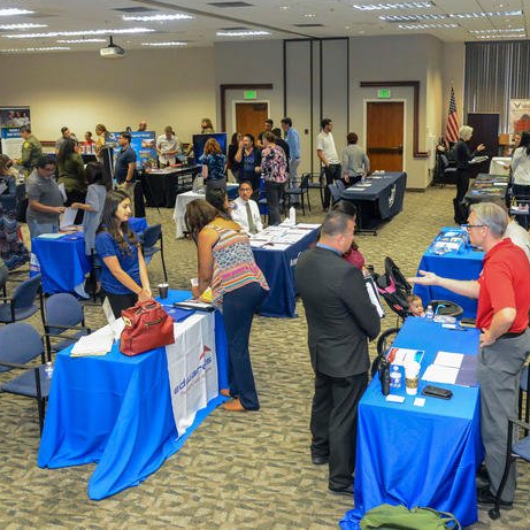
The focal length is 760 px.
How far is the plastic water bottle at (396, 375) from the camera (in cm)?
383.4
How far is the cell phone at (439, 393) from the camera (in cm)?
368.9
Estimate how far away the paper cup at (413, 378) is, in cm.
372.3
